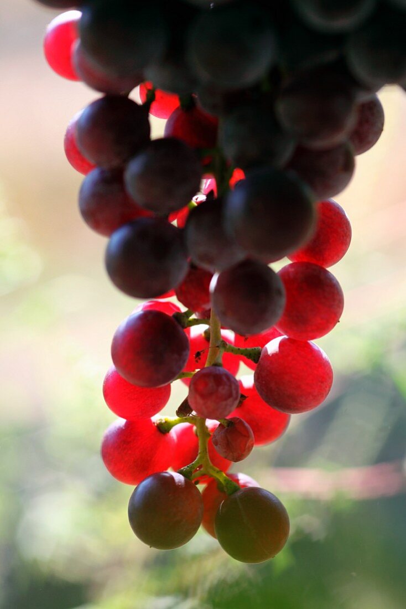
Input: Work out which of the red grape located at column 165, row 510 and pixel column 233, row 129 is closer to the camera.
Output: pixel column 233, row 129
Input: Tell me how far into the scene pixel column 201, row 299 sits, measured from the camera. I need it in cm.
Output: approximately 18.9 centimeters
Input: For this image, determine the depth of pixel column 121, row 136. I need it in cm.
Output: approximately 17.2 centimeters
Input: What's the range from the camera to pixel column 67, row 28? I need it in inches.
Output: approximately 7.4 inches
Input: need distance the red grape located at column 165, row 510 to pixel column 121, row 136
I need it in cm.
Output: approximately 8.7 centimeters
